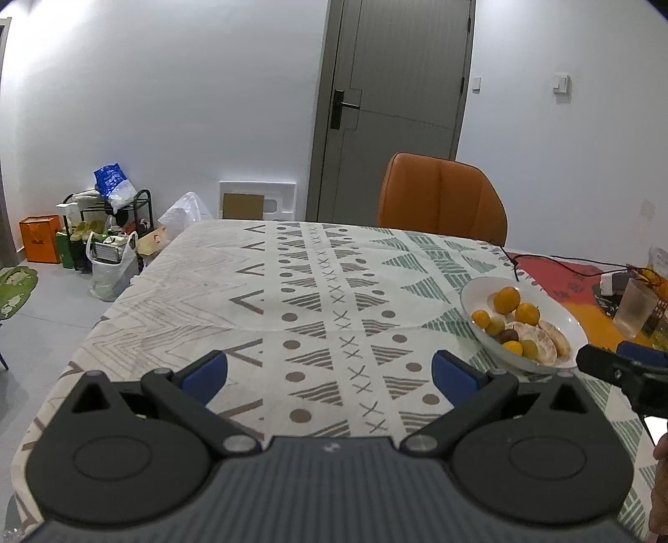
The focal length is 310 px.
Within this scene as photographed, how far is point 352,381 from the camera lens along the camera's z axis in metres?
0.29

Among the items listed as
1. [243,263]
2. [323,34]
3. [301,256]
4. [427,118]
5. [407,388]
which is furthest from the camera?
[427,118]

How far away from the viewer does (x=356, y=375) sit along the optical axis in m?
0.30

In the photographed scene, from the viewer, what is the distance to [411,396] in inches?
10.93

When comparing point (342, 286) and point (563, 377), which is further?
point (342, 286)

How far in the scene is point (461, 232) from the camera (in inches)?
37.76

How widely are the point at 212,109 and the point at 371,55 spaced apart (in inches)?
37.81

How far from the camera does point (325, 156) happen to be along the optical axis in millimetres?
1706

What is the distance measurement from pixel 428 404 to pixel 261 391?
0.515ft

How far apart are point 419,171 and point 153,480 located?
0.97 meters

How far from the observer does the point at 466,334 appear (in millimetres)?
368

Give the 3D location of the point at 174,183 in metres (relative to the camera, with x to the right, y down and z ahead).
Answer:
(-0.965, -0.582, 1.671)

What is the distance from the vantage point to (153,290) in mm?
371

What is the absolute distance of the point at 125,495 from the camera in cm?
3.6

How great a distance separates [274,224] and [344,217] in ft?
4.33

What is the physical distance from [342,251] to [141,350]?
0.36m

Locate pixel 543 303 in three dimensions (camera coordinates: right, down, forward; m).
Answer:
(0.335, 0.039, 0.406)

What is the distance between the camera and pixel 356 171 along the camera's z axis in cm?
176.6

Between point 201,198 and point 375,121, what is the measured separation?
1.14 metres

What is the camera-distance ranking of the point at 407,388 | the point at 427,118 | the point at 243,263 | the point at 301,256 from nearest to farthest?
the point at 407,388 → the point at 243,263 → the point at 301,256 → the point at 427,118

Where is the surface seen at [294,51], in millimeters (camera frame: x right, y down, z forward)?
(-203, -1263, 1378)

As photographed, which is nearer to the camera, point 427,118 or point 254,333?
point 254,333

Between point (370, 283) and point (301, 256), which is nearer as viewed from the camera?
point (370, 283)
